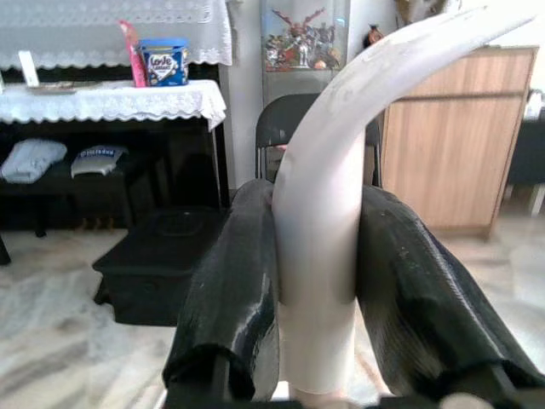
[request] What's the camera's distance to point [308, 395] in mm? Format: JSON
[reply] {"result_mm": 96}
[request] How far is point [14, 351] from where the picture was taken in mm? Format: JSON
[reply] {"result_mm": 1099}
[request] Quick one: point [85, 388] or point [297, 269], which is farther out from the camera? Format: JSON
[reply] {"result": "point [85, 388]"}
